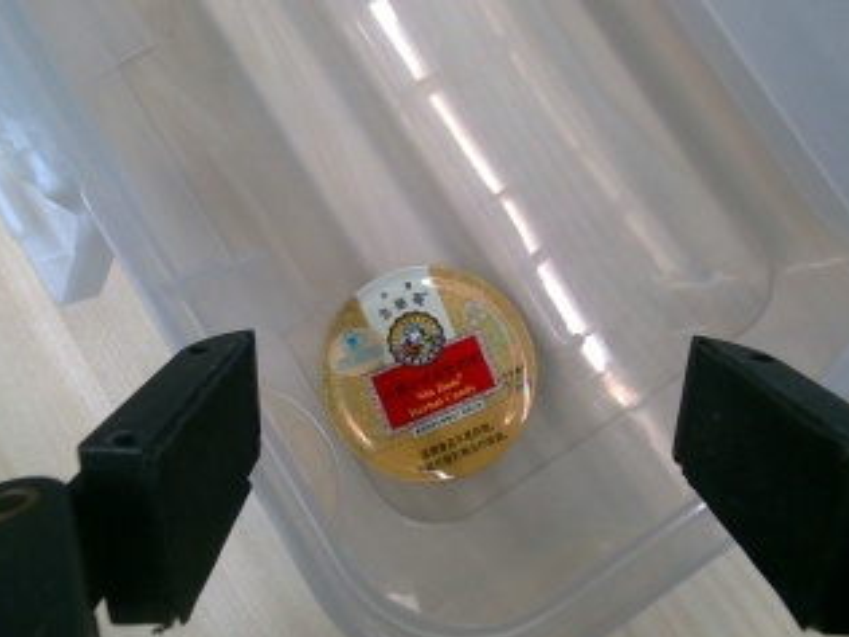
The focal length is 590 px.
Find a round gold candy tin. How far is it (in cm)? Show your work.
Position in the image: (428, 348)
Edge pixels: (323, 373), (535, 373)
Apparent size = 535 − 323 = 212 px
Real size ≈ 6.8 cm
Distance = focal length × real size ÷ apparent size = 590 × 6.8 ÷ 212 = 18.9 cm
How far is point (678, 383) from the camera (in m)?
0.219
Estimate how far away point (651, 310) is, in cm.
22.1
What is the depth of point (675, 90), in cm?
23.1
